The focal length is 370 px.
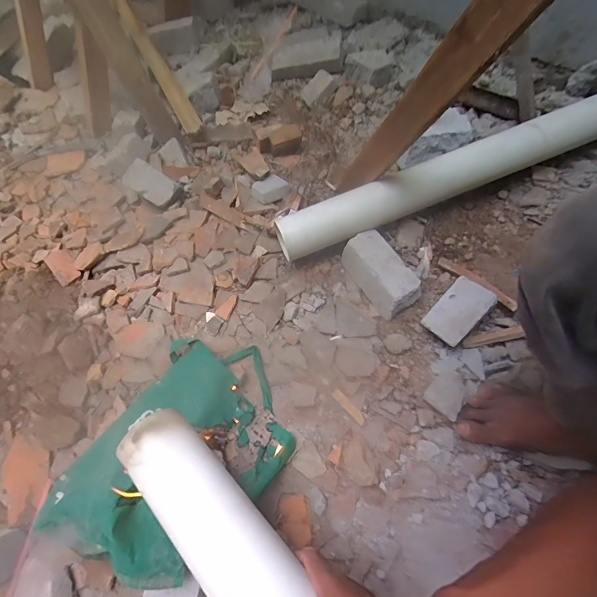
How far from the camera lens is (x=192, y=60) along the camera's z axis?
1.163m

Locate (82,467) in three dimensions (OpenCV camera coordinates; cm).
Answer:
(-31.7, 24.8, 53.7)

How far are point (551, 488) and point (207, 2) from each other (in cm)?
167.3

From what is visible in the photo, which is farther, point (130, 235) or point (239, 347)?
point (130, 235)

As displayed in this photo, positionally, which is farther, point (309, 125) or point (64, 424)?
point (309, 125)

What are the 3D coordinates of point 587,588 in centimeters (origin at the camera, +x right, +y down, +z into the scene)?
(23.5, 23.6, 29.7)

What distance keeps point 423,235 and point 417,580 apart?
0.590 metres

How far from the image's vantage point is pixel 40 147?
1053mm

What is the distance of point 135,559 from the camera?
1.436 feet

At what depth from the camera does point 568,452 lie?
525mm

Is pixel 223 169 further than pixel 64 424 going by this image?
Yes

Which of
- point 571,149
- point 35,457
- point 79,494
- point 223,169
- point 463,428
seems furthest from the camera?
point 223,169

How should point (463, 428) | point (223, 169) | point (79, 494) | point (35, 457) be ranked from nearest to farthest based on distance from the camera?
point (79, 494)
point (463, 428)
point (35, 457)
point (223, 169)

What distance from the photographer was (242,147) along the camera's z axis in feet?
3.238

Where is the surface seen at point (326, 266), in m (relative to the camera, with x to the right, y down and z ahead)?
(0.059, -0.069, 0.778)

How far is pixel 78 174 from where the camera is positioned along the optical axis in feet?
3.237

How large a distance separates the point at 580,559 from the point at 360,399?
13.99 inches

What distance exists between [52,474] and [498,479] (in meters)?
0.727

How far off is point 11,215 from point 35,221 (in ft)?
0.235

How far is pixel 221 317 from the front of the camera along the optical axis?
736mm

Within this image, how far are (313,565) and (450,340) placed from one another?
0.394 meters

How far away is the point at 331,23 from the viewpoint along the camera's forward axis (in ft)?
3.878

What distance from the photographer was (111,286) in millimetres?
800
